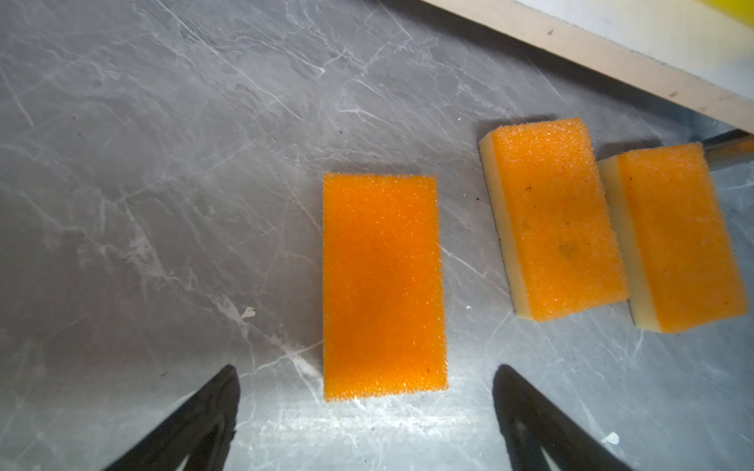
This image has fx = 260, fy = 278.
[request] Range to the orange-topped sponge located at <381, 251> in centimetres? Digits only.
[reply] 15.2
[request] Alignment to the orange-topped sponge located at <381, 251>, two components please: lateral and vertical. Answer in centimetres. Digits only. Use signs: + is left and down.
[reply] [-0.9, -1.0]
